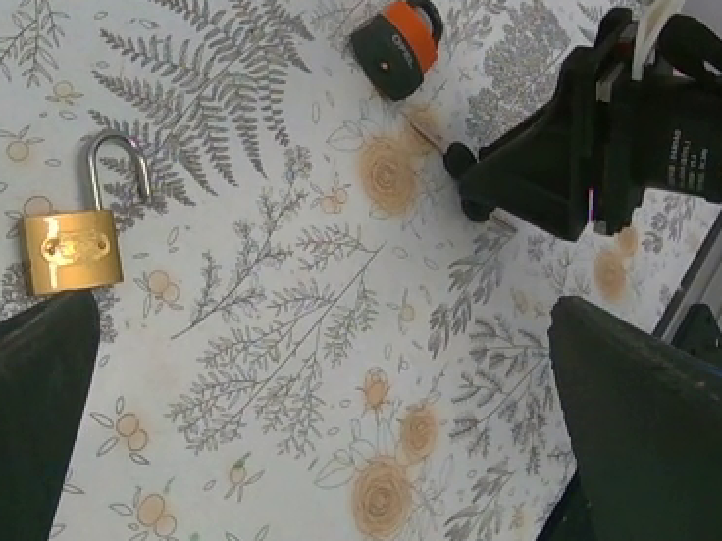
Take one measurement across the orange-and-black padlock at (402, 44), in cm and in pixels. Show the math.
True size ≈ 4.0 cm
Endpoints: (380, 15), (424, 72)
Apparent size = √((424 - 380)² + (72 - 15)²) = 72 px
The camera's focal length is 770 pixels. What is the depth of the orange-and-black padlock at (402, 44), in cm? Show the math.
Distance from the camera = focal length × true size / apparent size = 770 × 4.0 / 72 = 42.8 cm
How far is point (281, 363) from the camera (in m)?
0.368
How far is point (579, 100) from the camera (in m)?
0.358
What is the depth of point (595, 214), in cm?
39.6
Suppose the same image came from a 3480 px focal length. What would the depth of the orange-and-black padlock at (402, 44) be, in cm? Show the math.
Distance from the camera = focal length × true size / apparent size = 3480 × 4.0 / 72 = 193.3 cm
